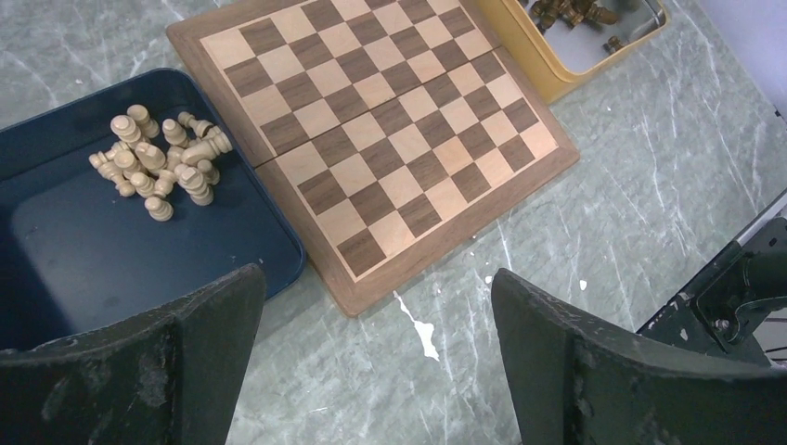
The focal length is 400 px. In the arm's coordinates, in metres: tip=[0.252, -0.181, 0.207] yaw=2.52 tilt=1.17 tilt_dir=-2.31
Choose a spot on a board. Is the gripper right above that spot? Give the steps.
Board: pixel (403, 138)
Where the gripper would land: (323, 307)
Error right in the image ≈ 0.060 m
Error up in the image ≈ 0.149 m
Image right, in the arm's axes = (cos(yaw), sin(yaw)) = (cos(2.52), sin(2.52)) = (-0.813, 0.582)
Image up, in the arm's axes = (-sin(yaw), cos(yaw)) = (-0.582, -0.813)
Move = error right * image right + error up * image up = 0.060 * (-0.813, 0.582) + 0.149 * (-0.582, -0.813) = (-0.135, -0.086) m
New position = tip + move = (0.252, -0.181) + (-0.135, -0.086) = (0.117, -0.267) m
Length of the move = sqrt((-0.135)^2 + (-0.086)^2) = 0.160 m
Lined up (within 0.02 m)? 0.160 >= 0.02, so no
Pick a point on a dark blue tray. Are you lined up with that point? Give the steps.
Dark blue tray: pixel (96, 263)
Where the gripper would land: (323, 307)
Error right in the image ≈ -0.173 m
Error up in the image ≈ 0.026 m
Image right, in the arm's axes = (cos(yaw), sin(yaw)) = (cos(2.52), sin(2.52)) = (-0.813, 0.582)
Image up, in the arm's axes = (-sin(yaw), cos(yaw)) = (-0.582, -0.813)
Move = error right * image right + error up * image up = -0.173 * (-0.813, 0.582) + 0.026 * (-0.582, -0.813) = (0.126, -0.122) m
New position = tip + move = (0.252, -0.181) + (0.126, -0.122) = (0.378, -0.303) m
Length of the move = sqrt(0.126^2 + (-0.122)^2) = 0.175 m
Lined up (within 0.02 m)? 0.175 >= 0.02, so no
